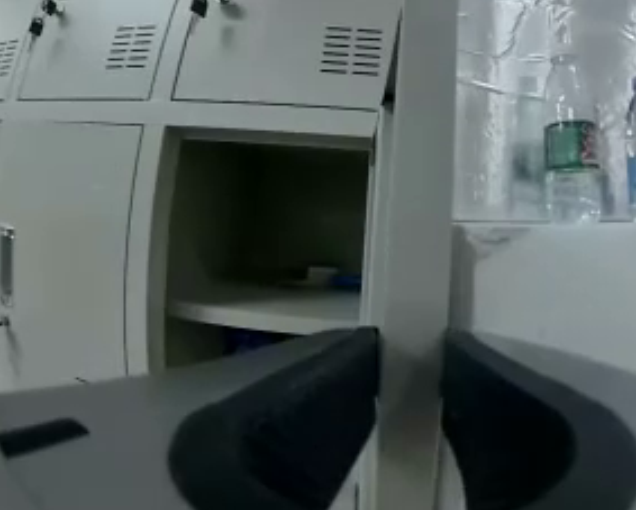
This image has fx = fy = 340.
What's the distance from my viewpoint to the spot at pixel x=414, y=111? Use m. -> 0.101 m
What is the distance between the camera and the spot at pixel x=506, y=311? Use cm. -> 27.1 cm
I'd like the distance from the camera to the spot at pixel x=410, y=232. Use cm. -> 10.8 cm
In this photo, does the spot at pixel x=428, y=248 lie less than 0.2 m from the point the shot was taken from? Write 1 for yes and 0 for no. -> 1
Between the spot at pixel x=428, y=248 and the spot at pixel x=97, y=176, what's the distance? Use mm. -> 428 mm
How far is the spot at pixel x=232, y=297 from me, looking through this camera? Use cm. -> 49.3 cm
